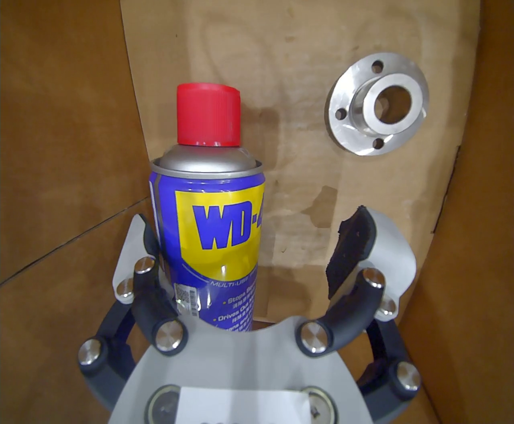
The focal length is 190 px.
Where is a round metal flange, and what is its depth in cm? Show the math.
Location: (393, 106)
Edge pixels: (339, 143), (416, 65)
Apparent span = sqrt((416 - 339)**2 + (143 - 65)**2) = 110 px
Actual span ~ 5.8 cm
Distance = focal length * actual span / apparent span = 190 * 5.8 / 110 = 10.0 cm
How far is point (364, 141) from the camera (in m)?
0.112
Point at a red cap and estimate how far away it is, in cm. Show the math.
Location: (207, 109)
Edge pixels: (177, 114), (240, 114)
Apparent span = 240 - 177 = 63 px
Actual span ~ 2.9 cm
Distance = focal length * actual span / apparent span = 190 * 2.9 / 63 = 8.7 cm
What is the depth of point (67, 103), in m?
0.088
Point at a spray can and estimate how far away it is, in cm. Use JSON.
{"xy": [206, 184], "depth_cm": 8.2}
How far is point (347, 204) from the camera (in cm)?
13.5
